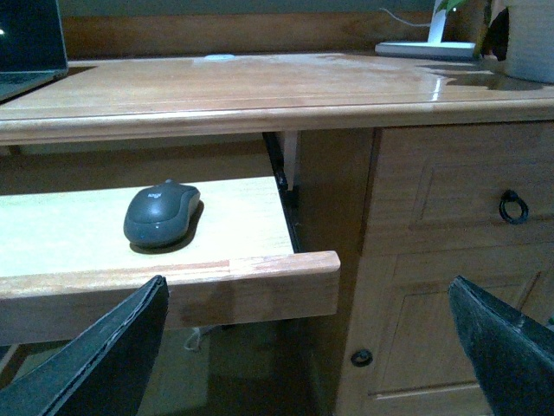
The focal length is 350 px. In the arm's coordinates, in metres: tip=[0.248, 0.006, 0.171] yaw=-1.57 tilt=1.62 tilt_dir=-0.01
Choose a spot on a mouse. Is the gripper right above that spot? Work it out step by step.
Mouse: pixel (160, 211)
Spot straight below the gripper: (303, 348)
Error right in the image ≈ -0.103 m
Error up in the image ≈ 0.167 m
Image right, in the arm's axes = (cos(yaw), sin(yaw)) = (cos(-1.57), sin(-1.57)) = (0.001, -1.000)
Image up, in the arm's axes = (-sin(yaw), cos(yaw)) = (1.000, 0.001)
Move = error right × image right + error up × image up = -0.103 × (0.001, -1.000) + 0.167 × (1.000, 0.001) = (0.167, 0.103) m
Goal = tip + move = (0.248, 0.006) + (0.167, 0.103) = (0.415, 0.109) m
Length of the move = √(0.167² + 0.103²) = 0.196 m
Lined up (within 0.02 m)? 0.196 ≥ 0.02, so no
